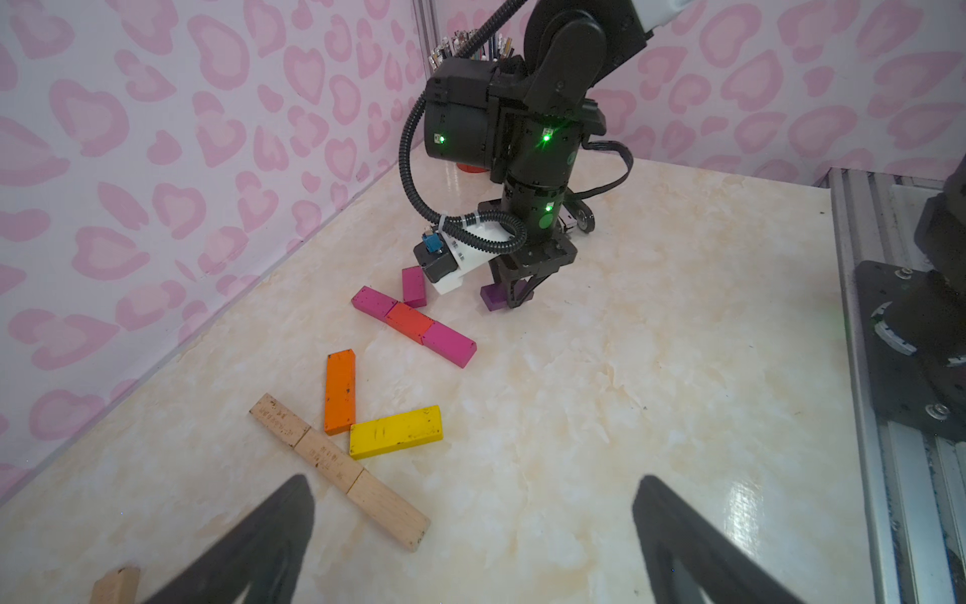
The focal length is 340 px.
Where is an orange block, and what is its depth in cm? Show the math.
Position in the image: (340, 392)
Endpoints: (339, 352), (339, 433)
Size in pixels = 433 - 352 = 81 px
Real size ~ 8.8 cm
Distance = focal length * real size / size in pixels = 340 * 8.8 / 81 = 36.9 cm
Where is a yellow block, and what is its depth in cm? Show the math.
Position in the image: (395, 430)
Endpoints: (350, 443), (441, 422)
Size in pixels = sqrt((441 - 350)**2 + (443 - 422)**2) = 93 px
Real size ~ 9.1 cm
Distance = focal length * real size / size in pixels = 340 * 9.1 / 93 = 33.3 cm
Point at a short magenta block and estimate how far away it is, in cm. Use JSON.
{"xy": [413, 285], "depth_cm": 45.3}
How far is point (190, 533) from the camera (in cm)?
31.1
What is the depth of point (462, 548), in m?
0.280
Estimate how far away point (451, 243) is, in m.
0.311
